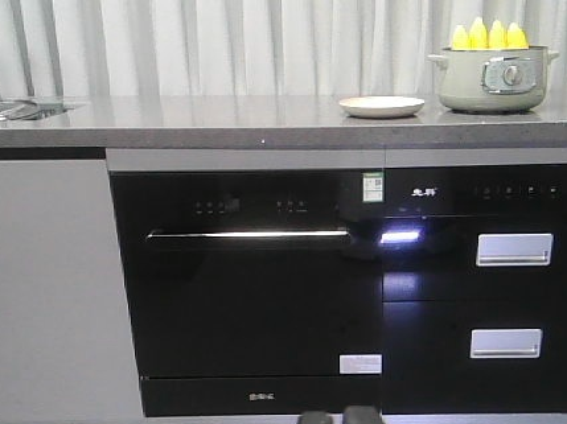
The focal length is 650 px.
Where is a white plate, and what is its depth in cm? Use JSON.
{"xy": [357, 106], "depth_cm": 141.9}
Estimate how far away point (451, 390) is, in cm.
158.9
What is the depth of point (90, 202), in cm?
139.1
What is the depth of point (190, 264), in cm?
145.2
